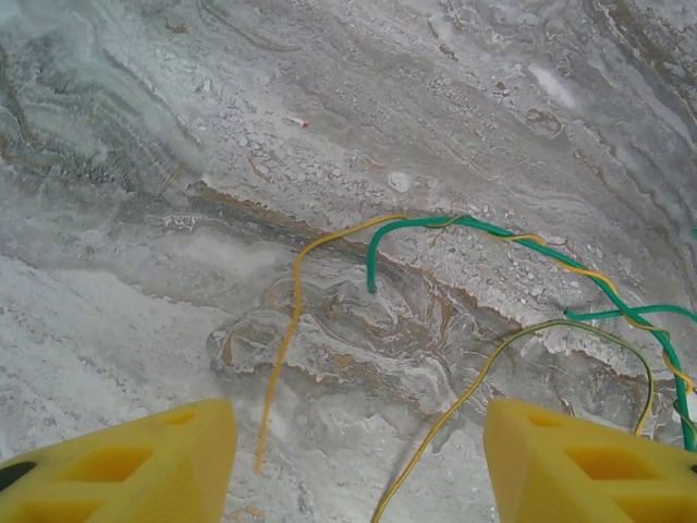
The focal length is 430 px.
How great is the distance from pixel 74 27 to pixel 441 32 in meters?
0.172

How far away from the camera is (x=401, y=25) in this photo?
21.9 centimetres

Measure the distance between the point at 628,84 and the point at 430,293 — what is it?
0.612 feet

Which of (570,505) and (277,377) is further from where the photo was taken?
(277,377)

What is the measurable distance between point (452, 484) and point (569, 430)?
0.370ft

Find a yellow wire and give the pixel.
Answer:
(288, 338)

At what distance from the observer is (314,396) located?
0.541 feet

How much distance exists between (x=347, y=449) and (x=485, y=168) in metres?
0.144

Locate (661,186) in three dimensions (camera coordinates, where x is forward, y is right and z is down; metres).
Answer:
(0.237, 0.172, -0.042)

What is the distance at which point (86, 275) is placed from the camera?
15.5 cm

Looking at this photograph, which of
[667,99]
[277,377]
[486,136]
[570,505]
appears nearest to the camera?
[570,505]

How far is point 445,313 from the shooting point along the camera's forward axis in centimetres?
18.7

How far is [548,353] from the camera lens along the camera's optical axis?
0.637ft

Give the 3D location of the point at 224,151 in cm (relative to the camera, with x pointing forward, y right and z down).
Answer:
(18.0, -5.4, -4.6)

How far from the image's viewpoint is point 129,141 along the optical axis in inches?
6.73

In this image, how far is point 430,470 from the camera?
16.9 centimetres

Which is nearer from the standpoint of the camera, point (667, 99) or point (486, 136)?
point (486, 136)

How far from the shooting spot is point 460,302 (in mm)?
190
